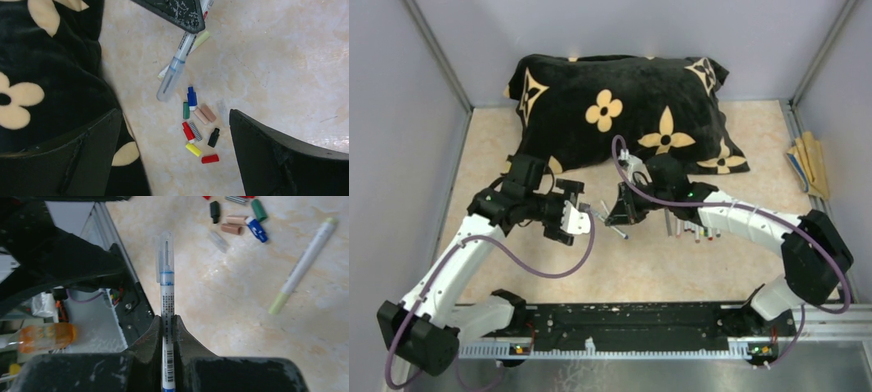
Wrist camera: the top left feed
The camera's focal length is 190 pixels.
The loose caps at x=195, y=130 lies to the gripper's right.
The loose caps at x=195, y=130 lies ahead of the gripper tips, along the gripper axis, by 8 cm.
